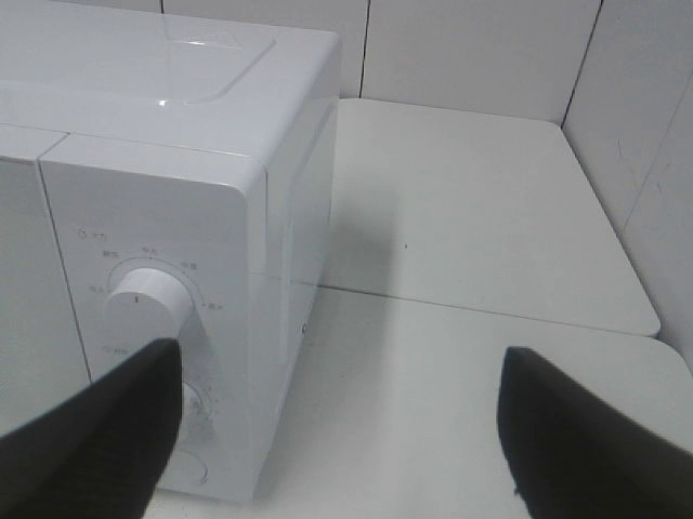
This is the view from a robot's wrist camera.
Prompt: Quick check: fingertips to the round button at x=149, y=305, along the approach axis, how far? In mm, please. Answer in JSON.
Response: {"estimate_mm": 118}

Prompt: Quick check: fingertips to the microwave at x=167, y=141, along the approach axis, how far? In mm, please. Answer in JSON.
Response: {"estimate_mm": 150}

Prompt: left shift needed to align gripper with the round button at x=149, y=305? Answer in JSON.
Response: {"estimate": true}

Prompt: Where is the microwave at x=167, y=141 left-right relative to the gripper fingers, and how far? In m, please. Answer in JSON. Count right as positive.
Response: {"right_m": -0.079}

